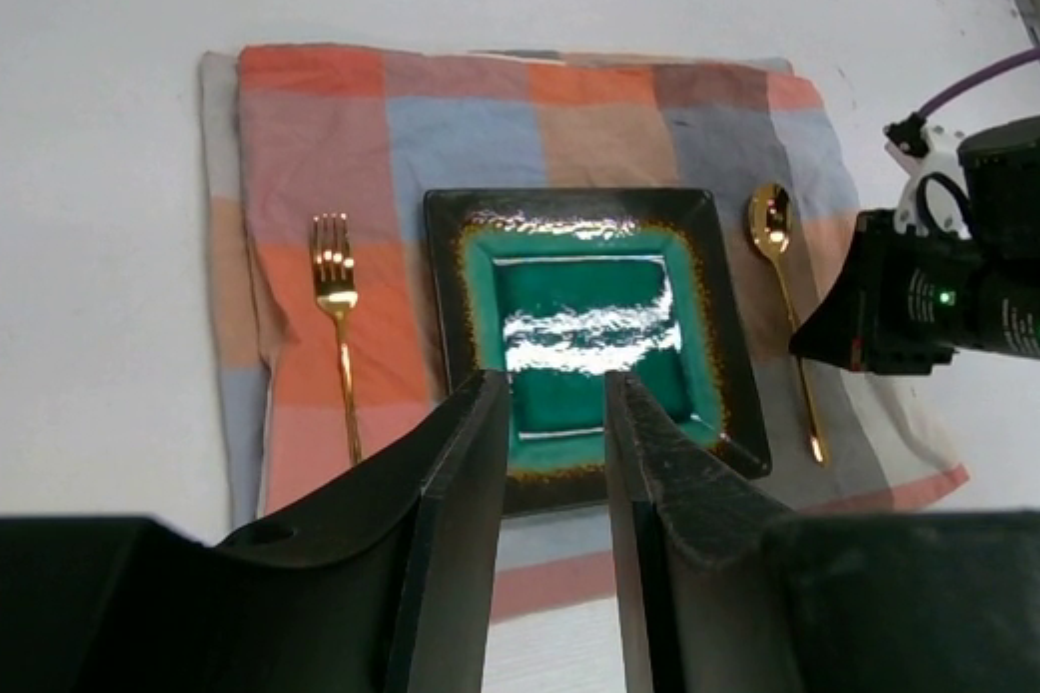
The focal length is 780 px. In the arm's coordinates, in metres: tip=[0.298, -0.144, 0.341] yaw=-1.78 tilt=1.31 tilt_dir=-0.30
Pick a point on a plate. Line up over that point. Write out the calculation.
Plate: at (565, 286)
Going straight down, the gripper lands at: (385, 548)
Gap right in the picture ≈ 0.100 m
Gap up in the picture ≈ 0.168 m
Picture right, in the arm's axes = (cos(yaw), sin(yaw)) = (cos(-1.78), sin(-1.78)) = (-0.208, -0.978)
Picture up, in the arm's axes = (-sin(yaw), cos(yaw)) = (0.978, -0.208)
Move = gap right · picture right + gap up · picture up = 0.100 · (-0.208, -0.978) + 0.168 · (0.978, -0.208) = (0.144, -0.133) m
Target = tip + move = (0.298, -0.144) + (0.144, -0.133) = (0.442, -0.277) m
Distance to move = √(0.144² + (-0.133)²) = 0.196 m
Lined up to begin with (within 0.02 m)? 0.196 ≥ 0.02, so no
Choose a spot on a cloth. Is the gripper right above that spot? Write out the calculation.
Cloth: at (322, 126)
Going straight down, the gripper lands at: (385, 548)
Gap right in the picture ≈ -0.065 m
Gap up in the picture ≈ 0.251 m
Picture right, in the arm's axes = (cos(yaw), sin(yaw)) = (cos(-1.78), sin(-1.78)) = (-0.208, -0.978)
Picture up, in the arm's axes = (-sin(yaw), cos(yaw)) = (0.978, -0.208)
Move = gap right · picture right + gap up · picture up = -0.065 · (-0.208, -0.978) + 0.251 · (0.978, -0.208) = (0.259, 0.011) m
Target = tip + move = (0.298, -0.144) + (0.259, 0.011) = (0.557, -0.133) m
Distance to move = √(0.259² + 0.011²) = 0.259 m
Lined up (within 0.02 m)? 0.259 ≥ 0.02, so no
